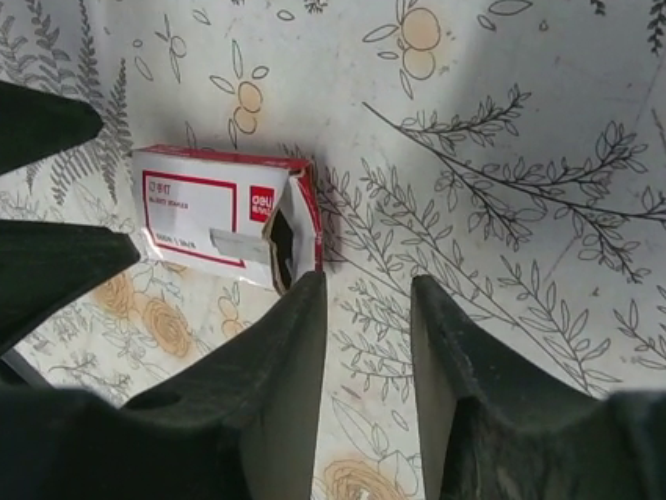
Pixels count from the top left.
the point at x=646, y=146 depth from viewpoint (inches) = 5
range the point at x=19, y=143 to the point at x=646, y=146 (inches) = 8
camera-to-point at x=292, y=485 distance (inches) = 4
